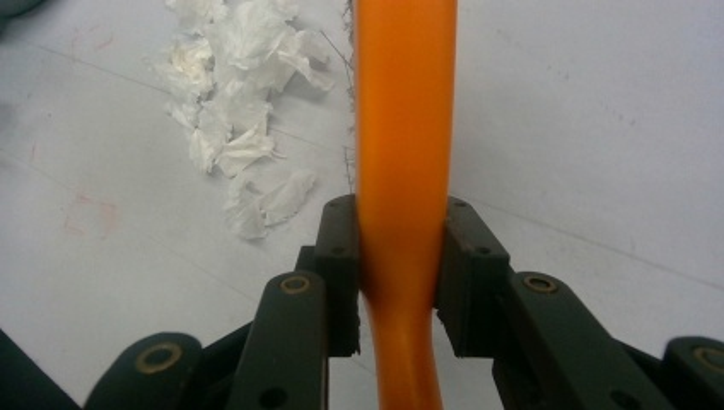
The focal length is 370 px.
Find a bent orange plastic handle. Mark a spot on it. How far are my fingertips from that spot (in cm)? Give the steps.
Where the fingertips would meet: pixel (390, 233), depth ≈ 11.2 cm
Bent orange plastic handle: pixel (403, 28), depth ≈ 7.8 cm
Forward = object depth - fingertip depth = 7.8 - 11.2 = -3.4 cm
Right of the fingertips ≈ 0.0 cm
Down from the fingertips ≈ -4.6 cm
Straight-line distance = sqrt(forward^2 + right^2 + down^2) = sqrt((-3.4)^2 + 0.0^2 + (-4.6)^2) = 5.7 cm
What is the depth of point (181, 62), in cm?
25.4
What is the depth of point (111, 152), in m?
0.261
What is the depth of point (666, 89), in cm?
15.7
